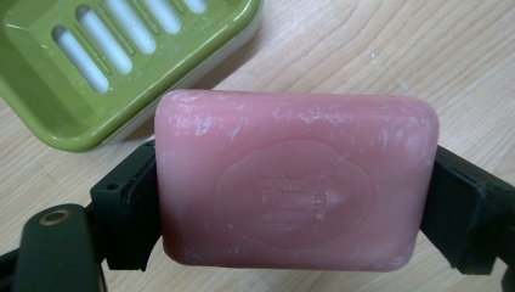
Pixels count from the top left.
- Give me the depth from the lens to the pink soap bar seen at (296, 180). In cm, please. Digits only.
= 7.2
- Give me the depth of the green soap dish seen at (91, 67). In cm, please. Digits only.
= 14.5
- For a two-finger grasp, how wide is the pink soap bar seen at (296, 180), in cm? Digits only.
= 5.1
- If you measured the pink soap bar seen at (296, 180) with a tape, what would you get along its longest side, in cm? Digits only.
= 7.7
